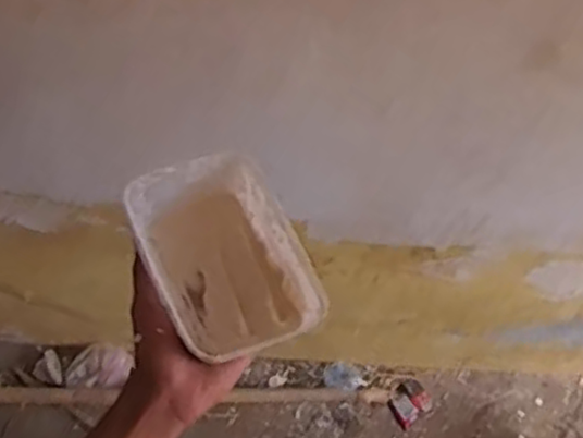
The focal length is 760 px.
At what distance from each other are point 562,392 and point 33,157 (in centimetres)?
131.7

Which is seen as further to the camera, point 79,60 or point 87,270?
point 87,270

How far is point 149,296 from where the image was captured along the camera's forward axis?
583mm

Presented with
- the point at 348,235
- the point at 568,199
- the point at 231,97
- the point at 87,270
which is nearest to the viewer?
the point at 231,97

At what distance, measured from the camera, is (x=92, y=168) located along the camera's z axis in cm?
87.3

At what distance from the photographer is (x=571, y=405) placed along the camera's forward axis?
171.0cm

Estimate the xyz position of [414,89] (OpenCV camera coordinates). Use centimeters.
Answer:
(11.5, -12.0, 71.9)

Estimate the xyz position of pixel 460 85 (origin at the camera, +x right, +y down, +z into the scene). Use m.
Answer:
(0.156, -0.123, 0.714)

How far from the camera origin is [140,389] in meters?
0.567

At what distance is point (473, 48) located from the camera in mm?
659

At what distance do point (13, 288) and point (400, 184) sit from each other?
2.362ft

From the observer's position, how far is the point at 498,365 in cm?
165.2

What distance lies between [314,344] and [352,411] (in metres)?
0.163

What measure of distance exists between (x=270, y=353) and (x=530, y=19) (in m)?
1.133

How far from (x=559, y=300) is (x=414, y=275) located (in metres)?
0.264

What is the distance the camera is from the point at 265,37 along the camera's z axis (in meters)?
0.653

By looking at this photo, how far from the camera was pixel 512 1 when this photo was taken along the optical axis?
600mm

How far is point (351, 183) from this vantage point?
905 millimetres

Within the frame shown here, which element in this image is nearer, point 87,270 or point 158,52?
point 158,52

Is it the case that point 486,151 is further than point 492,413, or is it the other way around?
point 492,413

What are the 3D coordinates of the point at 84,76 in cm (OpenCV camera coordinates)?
(-19.7, -13.5, 71.9)

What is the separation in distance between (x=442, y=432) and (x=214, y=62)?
1.180 meters

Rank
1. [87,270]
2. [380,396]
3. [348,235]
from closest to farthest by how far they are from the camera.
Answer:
1. [348,235]
2. [87,270]
3. [380,396]
